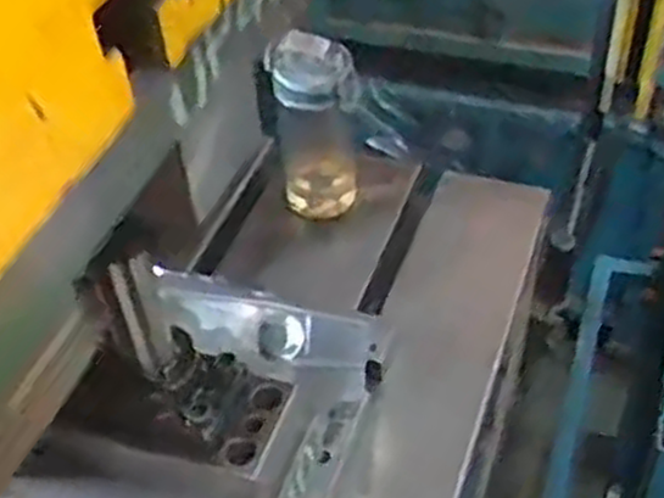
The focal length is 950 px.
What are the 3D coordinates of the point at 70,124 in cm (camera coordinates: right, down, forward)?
(-7.0, -3.3, 26.0)

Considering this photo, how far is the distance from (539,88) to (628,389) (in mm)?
625

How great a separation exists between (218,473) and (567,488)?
145.4 cm

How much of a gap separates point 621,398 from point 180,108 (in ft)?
5.480

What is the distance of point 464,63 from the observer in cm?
184.9

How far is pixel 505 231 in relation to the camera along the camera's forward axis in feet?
3.115

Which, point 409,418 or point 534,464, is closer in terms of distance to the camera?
point 409,418

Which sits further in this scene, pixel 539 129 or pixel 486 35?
pixel 539 129

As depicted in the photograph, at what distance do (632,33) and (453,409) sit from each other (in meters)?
0.366

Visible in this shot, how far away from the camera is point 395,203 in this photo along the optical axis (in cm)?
95.1

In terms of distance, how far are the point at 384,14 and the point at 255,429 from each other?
4.785 feet

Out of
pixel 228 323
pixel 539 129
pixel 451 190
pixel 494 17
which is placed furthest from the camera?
pixel 539 129

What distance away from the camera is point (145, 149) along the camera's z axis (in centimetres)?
32.1

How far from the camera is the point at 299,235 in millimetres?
967

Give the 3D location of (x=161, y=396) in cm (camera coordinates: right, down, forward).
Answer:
(-9.5, 8.2, 53.4)

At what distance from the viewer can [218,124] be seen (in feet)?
2.923

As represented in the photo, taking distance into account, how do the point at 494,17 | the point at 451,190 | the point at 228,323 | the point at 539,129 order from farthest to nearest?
the point at 539,129, the point at 494,17, the point at 451,190, the point at 228,323

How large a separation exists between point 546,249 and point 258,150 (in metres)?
0.303

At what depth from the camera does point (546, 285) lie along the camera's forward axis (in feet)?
3.210

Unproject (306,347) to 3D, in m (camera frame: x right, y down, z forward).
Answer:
(-0.020, 0.077, 0.737)

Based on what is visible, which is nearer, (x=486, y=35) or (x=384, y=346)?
(x=384, y=346)

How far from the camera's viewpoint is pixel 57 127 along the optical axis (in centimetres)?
25.6

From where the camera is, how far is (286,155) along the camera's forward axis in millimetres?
913
